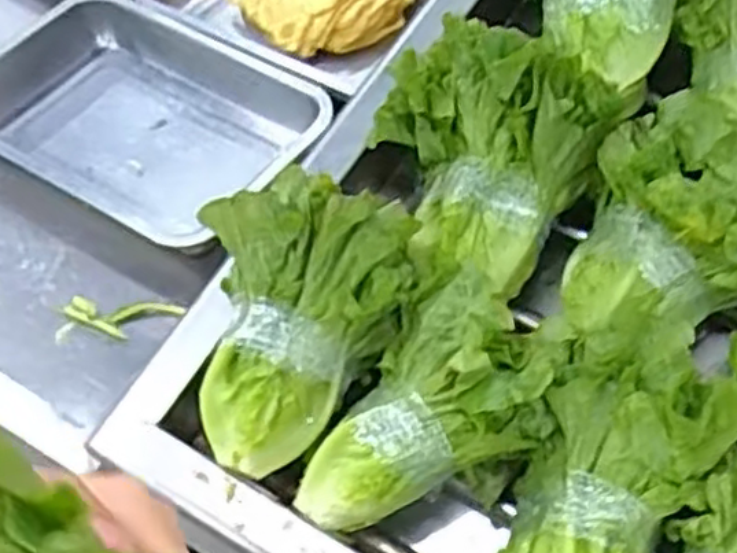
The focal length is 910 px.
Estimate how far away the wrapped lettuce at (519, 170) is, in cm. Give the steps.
Endpoints: (546, 39), (417, 242)
Actual size ≈ 15.9 cm
Apparent size = √((546 - 417)² + (242 - 39)²) = 241 px
Distance = focal length · actual size / apparent size = 910 · 15.9 / 241 = 60.0 cm
